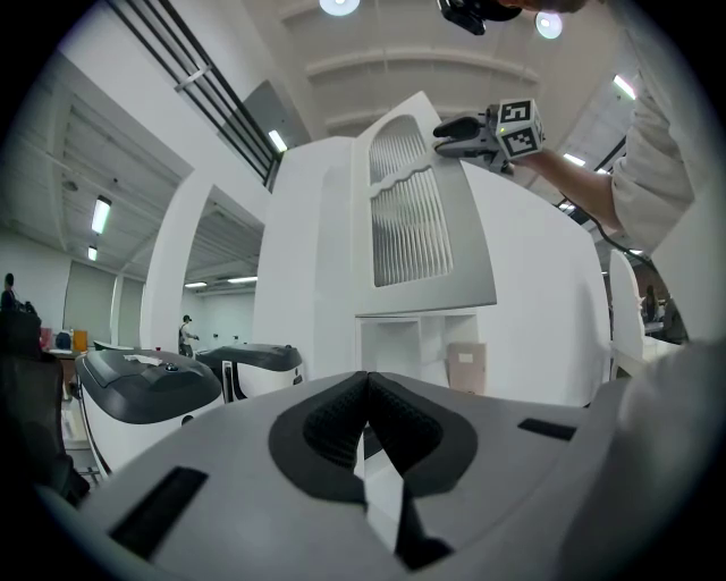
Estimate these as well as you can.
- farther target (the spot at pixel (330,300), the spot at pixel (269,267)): the spot at pixel (269,267)
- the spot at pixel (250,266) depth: 3.35 m
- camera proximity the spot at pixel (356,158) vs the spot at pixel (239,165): the spot at pixel (356,158)
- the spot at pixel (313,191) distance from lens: 1.72 m
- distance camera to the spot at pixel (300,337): 1.37 m
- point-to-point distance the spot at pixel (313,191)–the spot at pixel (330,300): 1.70 m
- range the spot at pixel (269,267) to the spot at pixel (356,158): 1.48 m
